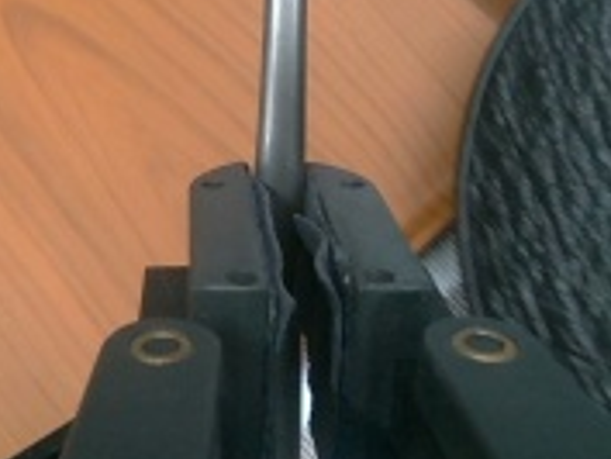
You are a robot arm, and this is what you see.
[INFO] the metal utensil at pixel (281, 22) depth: 9.4 cm.
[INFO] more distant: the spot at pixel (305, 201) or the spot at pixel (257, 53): The spot at pixel (257, 53).
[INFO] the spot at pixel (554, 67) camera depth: 21.3 cm.
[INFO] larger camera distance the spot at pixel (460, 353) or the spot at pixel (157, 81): The spot at pixel (157, 81).
